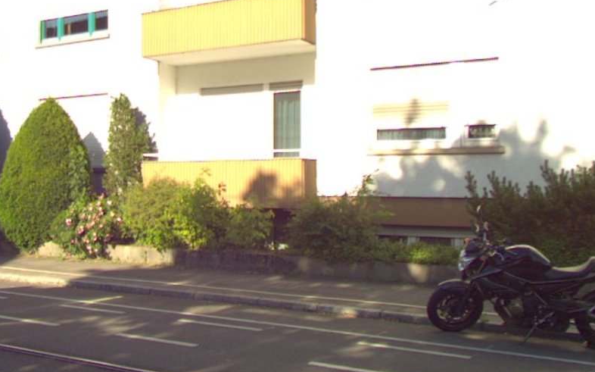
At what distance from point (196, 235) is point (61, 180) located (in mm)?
3416

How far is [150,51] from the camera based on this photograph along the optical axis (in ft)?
50.9

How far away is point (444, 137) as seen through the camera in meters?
14.1

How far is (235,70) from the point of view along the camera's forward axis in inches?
641

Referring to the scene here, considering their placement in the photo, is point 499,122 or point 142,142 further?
point 142,142

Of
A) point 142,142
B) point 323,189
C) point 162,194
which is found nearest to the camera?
point 323,189

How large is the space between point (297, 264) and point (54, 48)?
337 inches

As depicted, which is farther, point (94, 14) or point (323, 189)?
point (94, 14)

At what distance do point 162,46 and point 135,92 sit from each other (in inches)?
62.2

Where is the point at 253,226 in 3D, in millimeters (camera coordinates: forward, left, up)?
(13466, 785, -696)

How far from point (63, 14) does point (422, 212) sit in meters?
9.46

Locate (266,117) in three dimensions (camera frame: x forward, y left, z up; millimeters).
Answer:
(16093, 673, 1388)

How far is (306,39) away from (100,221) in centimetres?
510

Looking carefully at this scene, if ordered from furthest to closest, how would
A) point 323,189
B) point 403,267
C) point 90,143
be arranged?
point 90,143 → point 323,189 → point 403,267

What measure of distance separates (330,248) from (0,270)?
5.82 m

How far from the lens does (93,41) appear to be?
55.6ft

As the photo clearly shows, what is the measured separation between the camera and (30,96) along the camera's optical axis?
58.2 feet

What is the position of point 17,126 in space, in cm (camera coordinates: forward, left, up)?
(1791, 691, 145)

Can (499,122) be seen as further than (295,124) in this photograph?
No

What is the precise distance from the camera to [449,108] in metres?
13.9

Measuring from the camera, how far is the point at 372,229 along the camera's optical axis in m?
12.9

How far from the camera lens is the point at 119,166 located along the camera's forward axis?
15.3m

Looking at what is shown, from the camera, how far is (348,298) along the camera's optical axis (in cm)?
1066
